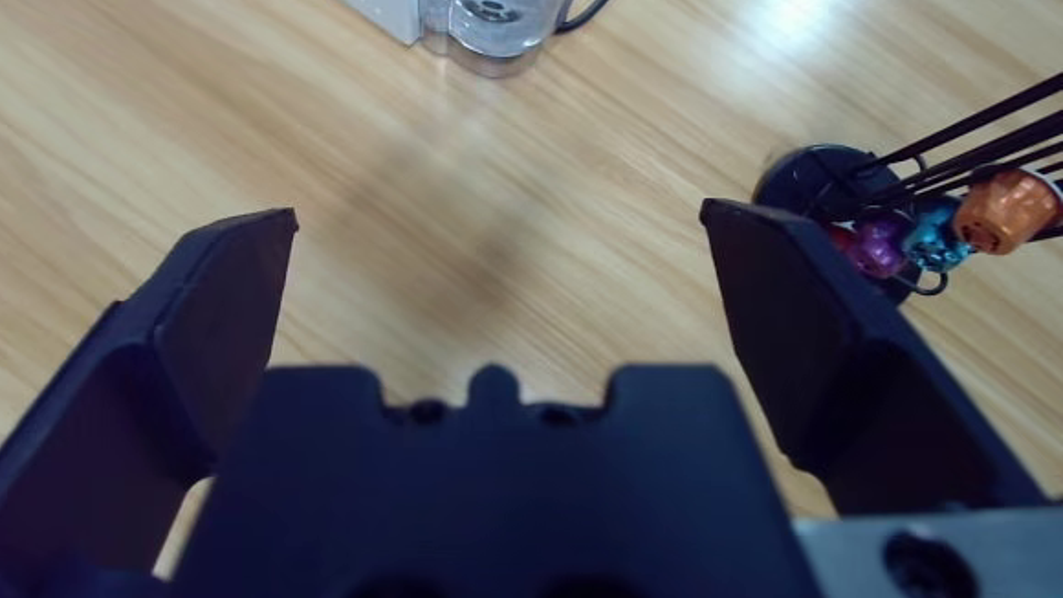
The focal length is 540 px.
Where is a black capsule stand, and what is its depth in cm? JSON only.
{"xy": [829, 184], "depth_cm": 33.5}
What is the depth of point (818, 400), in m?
0.080
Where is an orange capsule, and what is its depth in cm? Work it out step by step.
Location: (1008, 208)
Endpoints: (987, 183), (1027, 239)
Span in the image = √((1027 − 987)² + (239 − 183)²) = 69 px
Physical span ≈ 2.7 cm
Distance from the camera = focal length × physical span ÷ span in the image = 540 × 2.7 ÷ 69 = 21.1 cm
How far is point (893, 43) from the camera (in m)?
0.378
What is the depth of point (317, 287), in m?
0.305
